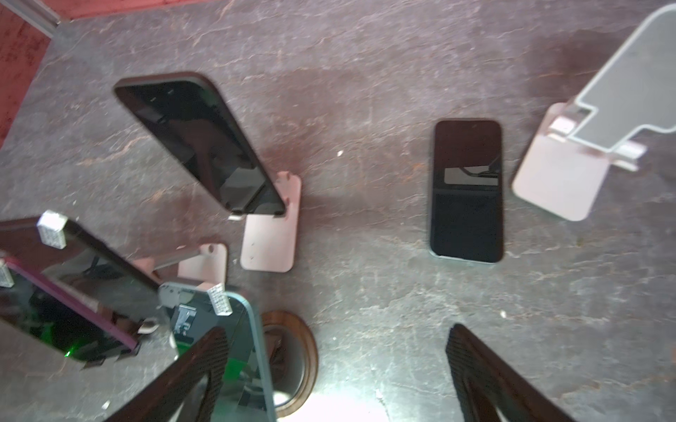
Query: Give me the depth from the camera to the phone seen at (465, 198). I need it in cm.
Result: 24.9
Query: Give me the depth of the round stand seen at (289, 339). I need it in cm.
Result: 24.9
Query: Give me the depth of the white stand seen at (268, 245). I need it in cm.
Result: 28.2
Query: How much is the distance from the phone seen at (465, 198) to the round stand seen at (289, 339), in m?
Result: 0.230
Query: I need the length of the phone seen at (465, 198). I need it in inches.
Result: 5.7
